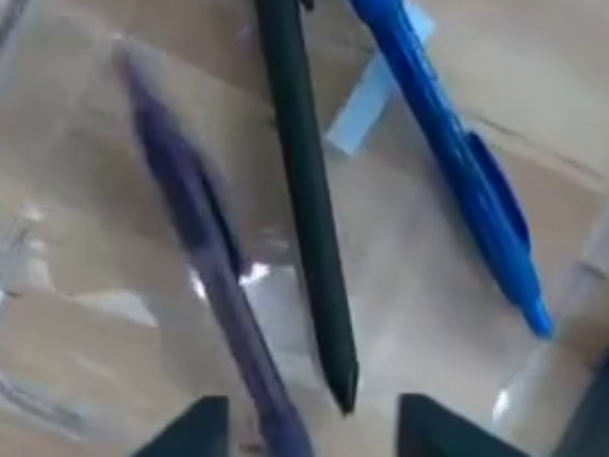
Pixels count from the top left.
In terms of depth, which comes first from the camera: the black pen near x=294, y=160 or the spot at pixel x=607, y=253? the black pen near x=294, y=160
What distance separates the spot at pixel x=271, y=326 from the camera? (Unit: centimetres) ~20 centimetres
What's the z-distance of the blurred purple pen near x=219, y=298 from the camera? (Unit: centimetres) ~20 centimetres
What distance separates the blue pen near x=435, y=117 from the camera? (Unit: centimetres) ~19 centimetres
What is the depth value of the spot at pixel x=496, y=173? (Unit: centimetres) ~20 centimetres
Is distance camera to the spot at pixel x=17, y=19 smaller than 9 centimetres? no
